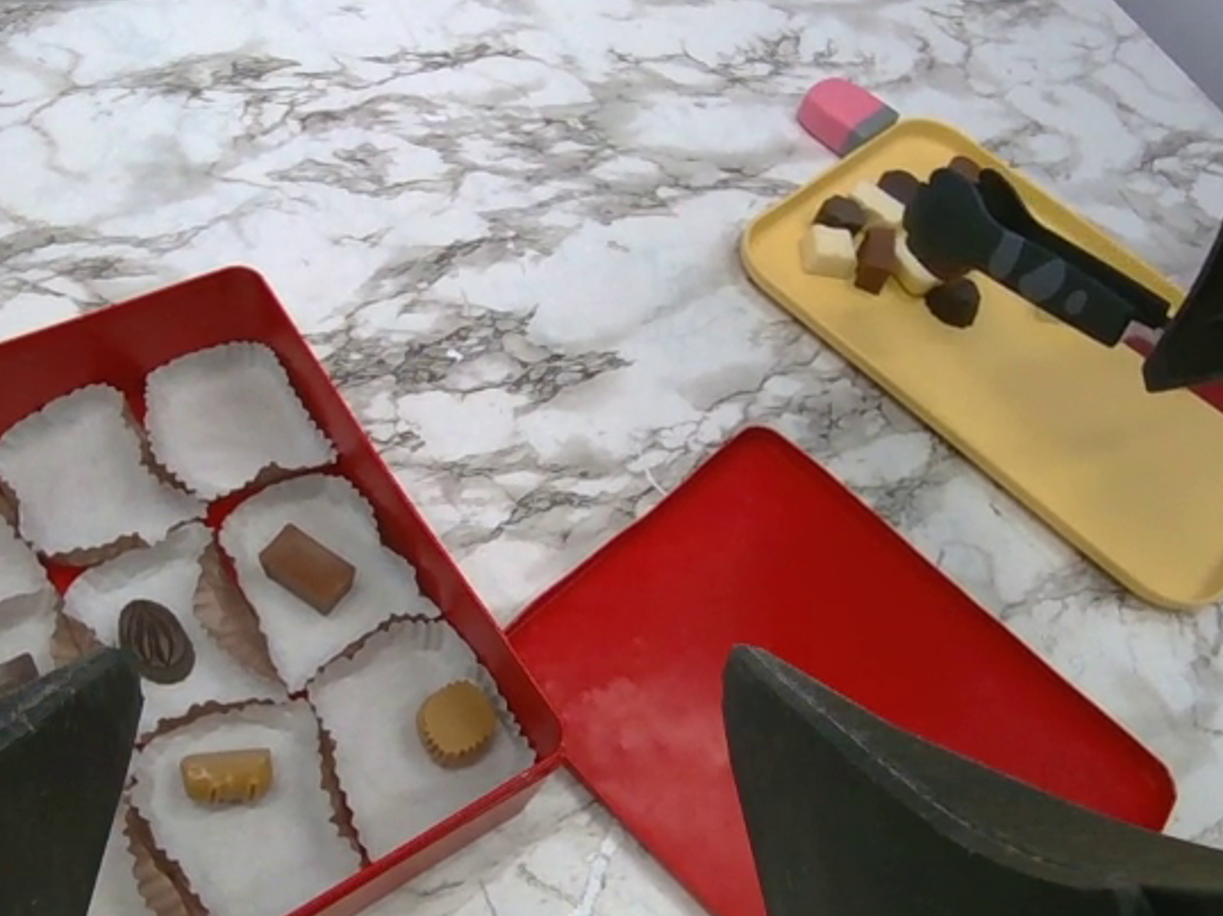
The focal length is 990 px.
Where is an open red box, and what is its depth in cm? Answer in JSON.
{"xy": [185, 305], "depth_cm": 41.8}
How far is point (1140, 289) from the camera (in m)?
0.418
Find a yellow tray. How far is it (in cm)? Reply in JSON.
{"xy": [1094, 464], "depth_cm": 52.1}
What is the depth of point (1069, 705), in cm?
44.1
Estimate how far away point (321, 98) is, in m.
0.572
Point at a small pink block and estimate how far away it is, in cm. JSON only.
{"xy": [849, 114], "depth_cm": 61.1}
